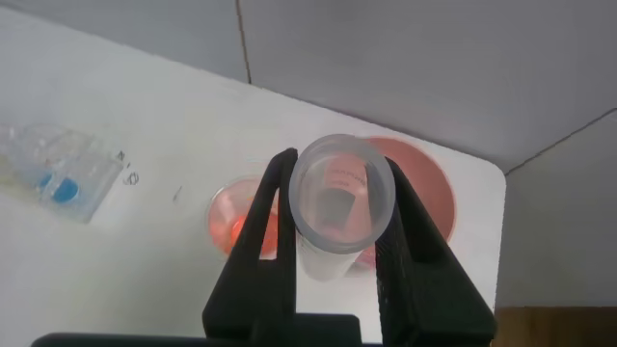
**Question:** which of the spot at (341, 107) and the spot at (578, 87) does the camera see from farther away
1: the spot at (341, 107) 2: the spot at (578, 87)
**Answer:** 1

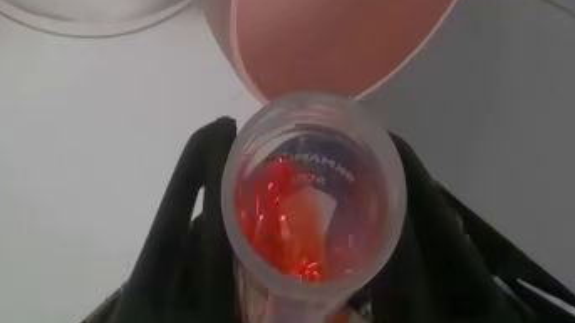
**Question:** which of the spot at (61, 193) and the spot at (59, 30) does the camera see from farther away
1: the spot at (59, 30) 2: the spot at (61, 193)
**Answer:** 2

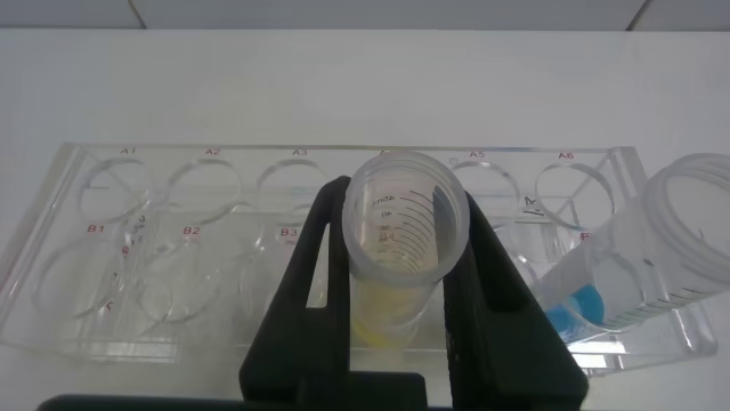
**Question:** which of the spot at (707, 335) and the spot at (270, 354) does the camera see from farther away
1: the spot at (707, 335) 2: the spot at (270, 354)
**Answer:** 1

